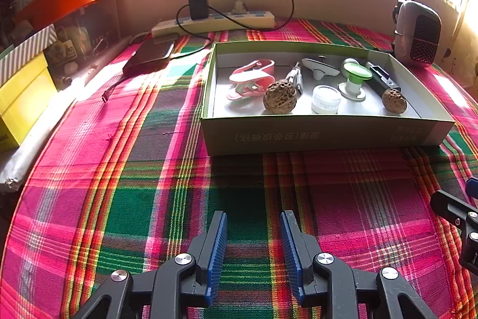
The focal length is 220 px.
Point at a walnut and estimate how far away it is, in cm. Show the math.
Pixel: (279, 99)
Edges: (263, 96), (296, 96)
Size in pixels = 296 - 263 = 33 px
Actual size: about 2.8 cm
Depth = focal length * actual size / size in pixels = 220 * 2.8 / 33 = 18.7 cm
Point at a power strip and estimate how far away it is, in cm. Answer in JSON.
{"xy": [255, 19], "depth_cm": 36.2}
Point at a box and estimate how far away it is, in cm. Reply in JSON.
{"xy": [240, 126], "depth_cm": 13.8}
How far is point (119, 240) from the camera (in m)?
0.117
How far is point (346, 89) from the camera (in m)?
0.215
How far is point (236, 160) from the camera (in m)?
0.157
